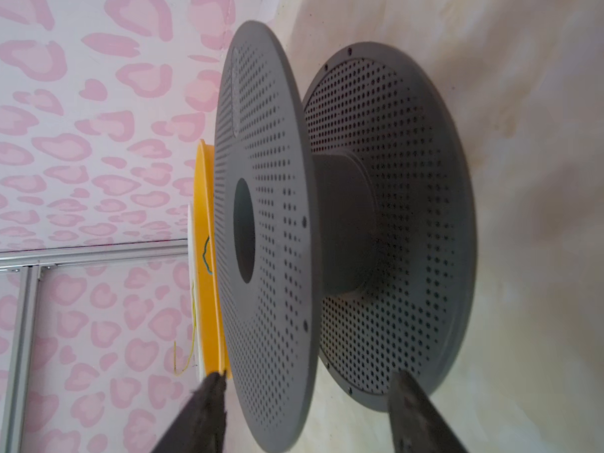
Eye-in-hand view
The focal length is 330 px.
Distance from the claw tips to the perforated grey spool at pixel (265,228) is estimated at 0.06 meters.
